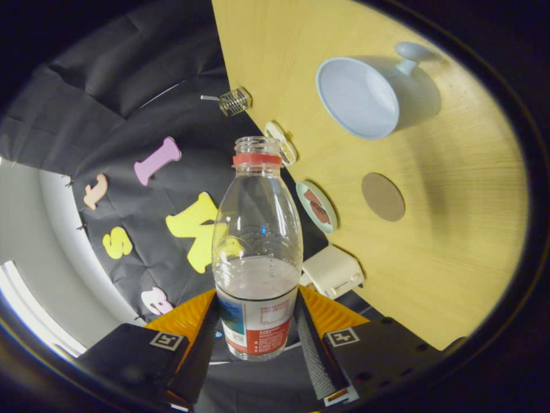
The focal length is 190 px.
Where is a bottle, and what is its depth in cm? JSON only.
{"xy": [257, 236], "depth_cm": 10.2}
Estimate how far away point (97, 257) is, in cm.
96.7
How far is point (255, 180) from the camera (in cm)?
10.6
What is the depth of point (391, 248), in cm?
29.6
